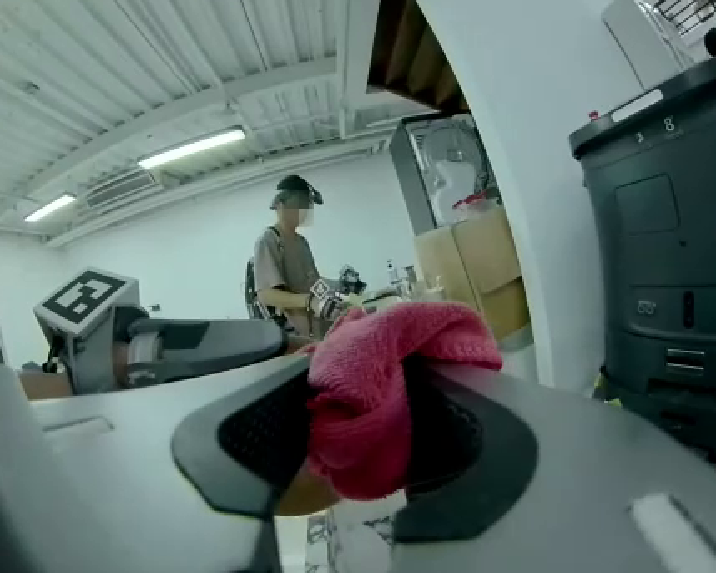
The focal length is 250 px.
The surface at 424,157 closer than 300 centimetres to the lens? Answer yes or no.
Yes
